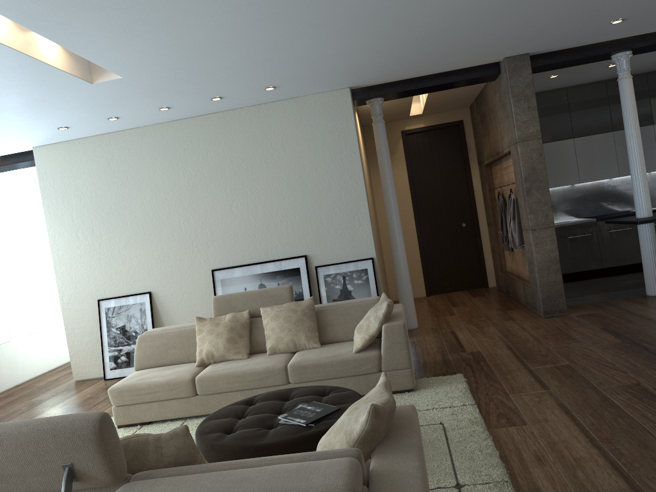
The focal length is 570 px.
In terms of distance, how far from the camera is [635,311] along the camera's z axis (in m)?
6.12

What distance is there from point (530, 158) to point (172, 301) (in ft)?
15.0

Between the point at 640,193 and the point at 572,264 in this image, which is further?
the point at 572,264

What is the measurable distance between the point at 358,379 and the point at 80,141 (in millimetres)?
4754

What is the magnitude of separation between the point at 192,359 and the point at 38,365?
13.4 ft

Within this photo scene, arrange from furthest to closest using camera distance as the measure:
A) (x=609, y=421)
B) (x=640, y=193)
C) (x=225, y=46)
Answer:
(x=640, y=193) > (x=225, y=46) > (x=609, y=421)

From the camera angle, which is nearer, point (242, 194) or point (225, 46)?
point (225, 46)

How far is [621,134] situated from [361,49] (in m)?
5.57

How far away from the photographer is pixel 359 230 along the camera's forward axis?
22.0ft

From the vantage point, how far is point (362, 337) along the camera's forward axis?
460cm

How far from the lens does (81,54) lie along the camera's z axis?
427cm

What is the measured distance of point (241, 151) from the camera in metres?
6.81

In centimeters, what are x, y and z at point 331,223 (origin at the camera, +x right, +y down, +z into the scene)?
(4, -27, 673)

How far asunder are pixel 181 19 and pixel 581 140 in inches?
278

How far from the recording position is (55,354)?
849 centimetres

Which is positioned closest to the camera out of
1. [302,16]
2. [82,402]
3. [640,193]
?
[302,16]

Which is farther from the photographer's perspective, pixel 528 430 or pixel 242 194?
pixel 242 194

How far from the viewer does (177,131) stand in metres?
6.88

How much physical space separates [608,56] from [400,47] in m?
3.01

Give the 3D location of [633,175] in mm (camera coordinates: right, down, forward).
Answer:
(3636, -834, 6753)

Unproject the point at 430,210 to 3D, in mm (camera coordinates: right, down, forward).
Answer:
(1730, -598, 9560)

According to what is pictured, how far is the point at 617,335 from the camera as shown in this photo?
5.29m

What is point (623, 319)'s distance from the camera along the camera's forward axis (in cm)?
586
